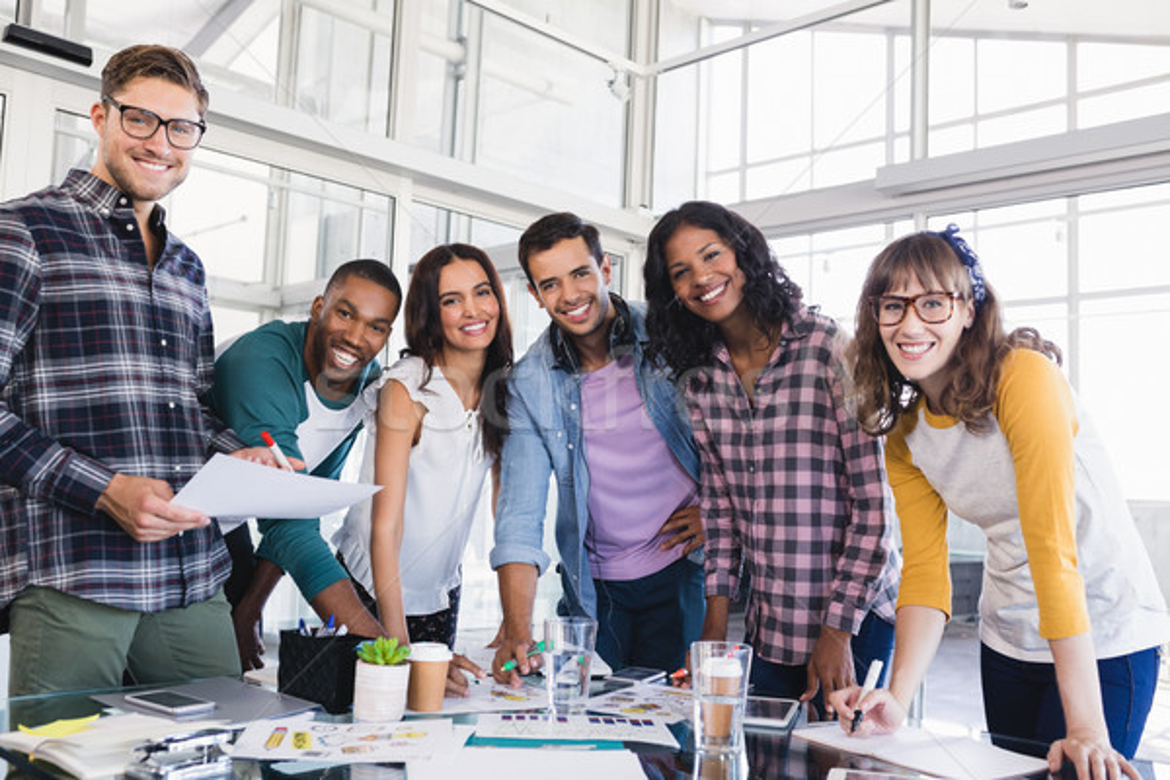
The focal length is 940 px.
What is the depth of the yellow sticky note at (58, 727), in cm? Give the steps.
Opposite edges: (18, 730), (98, 718)
True size ≈ 9.0 cm
Size in pixels = √((98 − 18)² + (730 − 718)²) = 81 px
Depth = focal length × true size ÷ size in pixels = 940 × 9.0 ÷ 81 = 104.4 cm
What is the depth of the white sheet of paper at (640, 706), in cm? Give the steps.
Opposite edges: (589, 700), (692, 715)
True size ≈ 14.7 cm
Size in pixels = √((692 − 589)² + (715 − 700)²) = 104 px
Depth = focal length × true size ÷ size in pixels = 940 × 14.7 ÷ 104 = 132.9 cm
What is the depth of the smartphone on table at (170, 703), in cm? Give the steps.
Opposite edges: (129, 694), (210, 712)
True size ≈ 10.6 cm
Size in pixels = √((210 − 129)² + (712 − 694)²) = 83 px
Depth = focal length × true size ÷ size in pixels = 940 × 10.6 ÷ 83 = 120.0 cm
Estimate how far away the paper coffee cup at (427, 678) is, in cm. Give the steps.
Opposite edges: (430, 642), (429, 713)
True size ≈ 9.6 cm
Size in pixels = √((430 − 429)² + (713 − 642)²) = 71 px
Depth = focal length × true size ÷ size in pixels = 940 × 9.6 ÷ 71 = 127.1 cm
